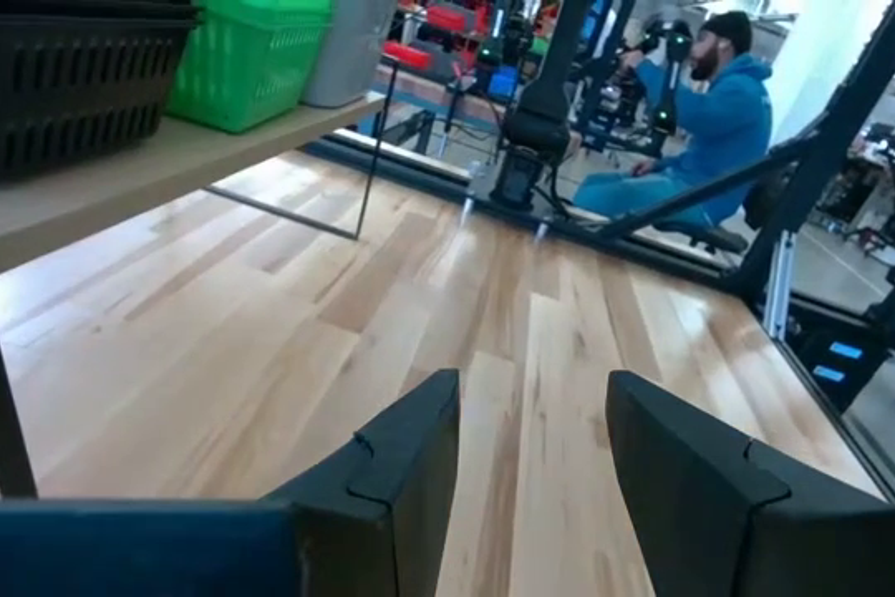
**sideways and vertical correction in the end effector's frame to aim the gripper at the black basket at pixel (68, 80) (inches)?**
Go 5.7 inches to the left and 2.5 inches up.

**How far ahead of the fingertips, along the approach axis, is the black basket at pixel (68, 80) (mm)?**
Roughly 85 millimetres ahead of the tips.

